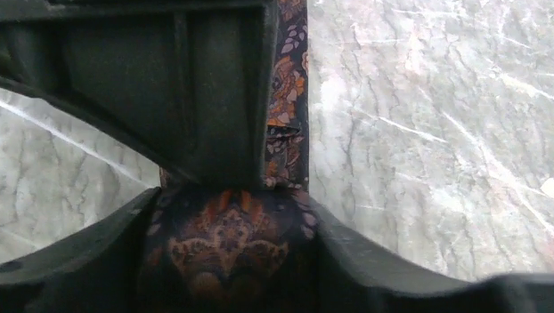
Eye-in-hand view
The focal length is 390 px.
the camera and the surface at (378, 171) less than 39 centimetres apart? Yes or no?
yes
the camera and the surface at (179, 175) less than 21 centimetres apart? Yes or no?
yes
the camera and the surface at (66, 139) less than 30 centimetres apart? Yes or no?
yes
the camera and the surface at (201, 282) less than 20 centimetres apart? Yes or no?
yes
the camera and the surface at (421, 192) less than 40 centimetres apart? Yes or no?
yes
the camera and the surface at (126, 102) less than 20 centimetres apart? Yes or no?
yes
